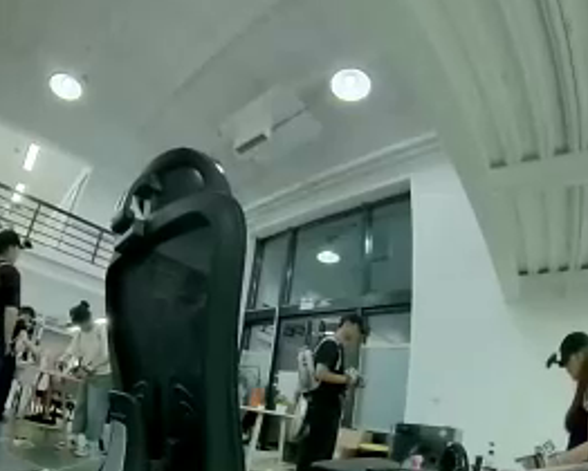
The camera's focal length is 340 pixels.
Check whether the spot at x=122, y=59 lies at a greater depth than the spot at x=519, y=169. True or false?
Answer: True.
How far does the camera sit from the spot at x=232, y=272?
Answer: Close to 0.44 m.
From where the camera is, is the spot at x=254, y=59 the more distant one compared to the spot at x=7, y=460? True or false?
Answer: True.
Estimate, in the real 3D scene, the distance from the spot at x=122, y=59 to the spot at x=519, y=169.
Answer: Around 4.59 m, point to point.
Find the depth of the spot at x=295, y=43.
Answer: 4.18 m.
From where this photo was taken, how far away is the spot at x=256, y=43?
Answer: That's 4.21 m.
